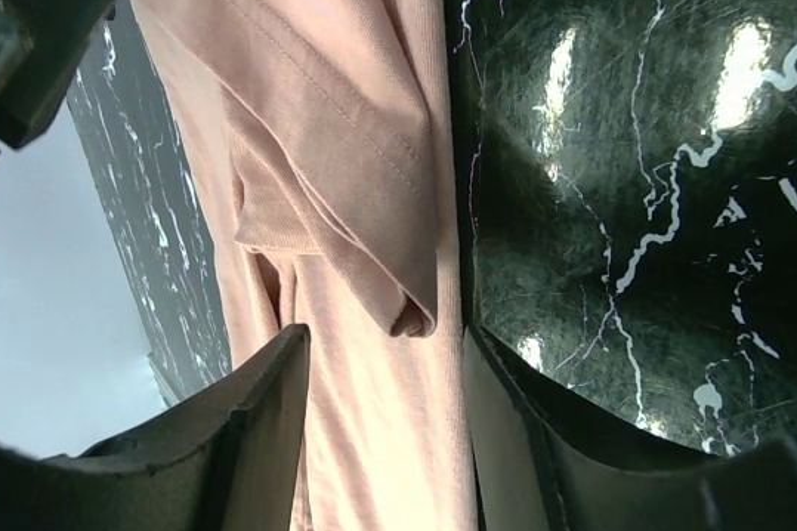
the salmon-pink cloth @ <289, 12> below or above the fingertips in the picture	above
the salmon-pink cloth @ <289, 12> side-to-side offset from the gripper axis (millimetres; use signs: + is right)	-26
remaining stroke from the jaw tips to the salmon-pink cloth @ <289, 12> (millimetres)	74
